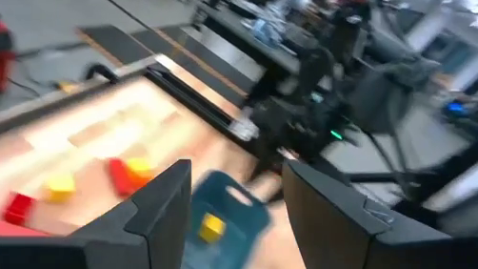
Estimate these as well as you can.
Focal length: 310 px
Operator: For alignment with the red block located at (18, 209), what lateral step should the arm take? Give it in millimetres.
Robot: Left 263 millimetres.
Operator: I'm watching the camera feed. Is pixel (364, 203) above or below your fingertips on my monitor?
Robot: Below.
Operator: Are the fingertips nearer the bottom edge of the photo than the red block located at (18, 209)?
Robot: No.
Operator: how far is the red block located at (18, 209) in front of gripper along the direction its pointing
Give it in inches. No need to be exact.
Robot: 9 inches.
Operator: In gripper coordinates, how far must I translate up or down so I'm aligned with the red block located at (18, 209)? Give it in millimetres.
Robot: Down 195 millimetres.
